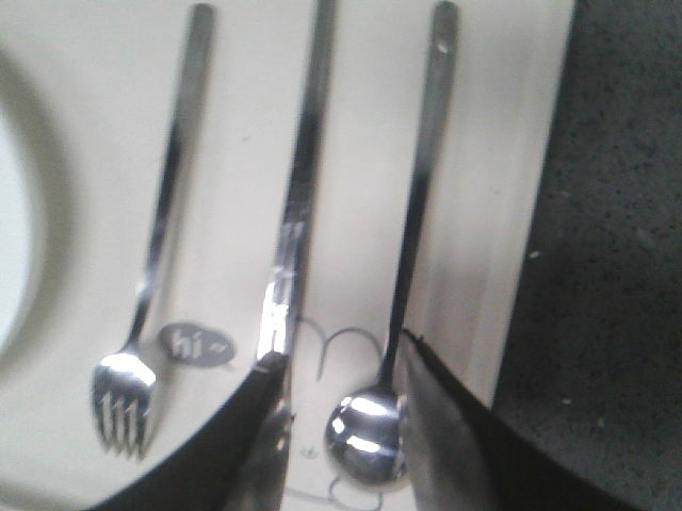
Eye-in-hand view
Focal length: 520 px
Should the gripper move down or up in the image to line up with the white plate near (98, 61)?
up
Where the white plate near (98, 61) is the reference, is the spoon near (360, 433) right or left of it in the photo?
right
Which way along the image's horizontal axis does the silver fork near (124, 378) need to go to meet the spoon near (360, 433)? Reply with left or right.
right
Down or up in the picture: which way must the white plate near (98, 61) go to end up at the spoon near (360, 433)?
down
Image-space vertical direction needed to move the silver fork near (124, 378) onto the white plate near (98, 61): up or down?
up
